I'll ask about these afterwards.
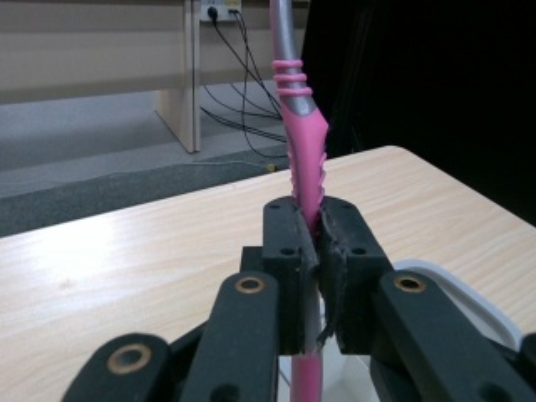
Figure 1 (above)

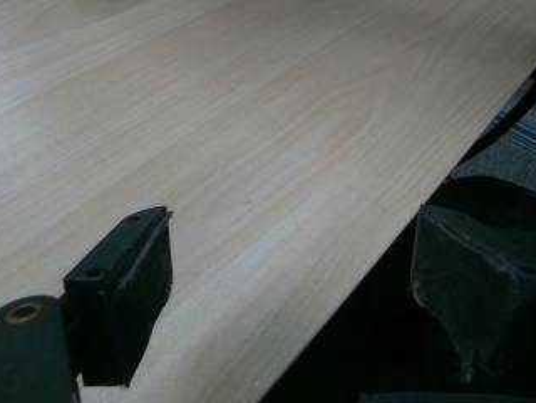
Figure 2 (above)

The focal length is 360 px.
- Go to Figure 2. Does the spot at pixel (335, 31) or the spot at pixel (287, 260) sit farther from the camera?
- the spot at pixel (335, 31)
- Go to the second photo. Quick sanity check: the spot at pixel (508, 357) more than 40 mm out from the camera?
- yes
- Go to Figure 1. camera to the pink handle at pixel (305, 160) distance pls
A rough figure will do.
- 94 mm
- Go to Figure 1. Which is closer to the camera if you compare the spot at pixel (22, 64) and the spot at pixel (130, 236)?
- the spot at pixel (130, 236)
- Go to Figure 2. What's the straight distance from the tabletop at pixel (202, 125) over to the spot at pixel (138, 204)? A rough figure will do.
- 56 mm
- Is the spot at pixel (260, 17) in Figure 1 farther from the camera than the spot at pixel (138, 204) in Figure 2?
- yes
